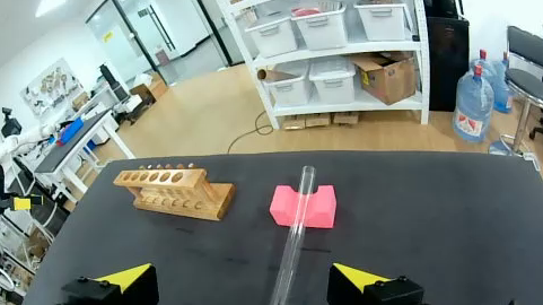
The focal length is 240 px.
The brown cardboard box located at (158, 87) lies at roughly 3.787 meters from the camera.
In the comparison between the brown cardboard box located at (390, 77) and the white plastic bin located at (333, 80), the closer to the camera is the brown cardboard box.
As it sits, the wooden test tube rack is 0.086 meters tall.
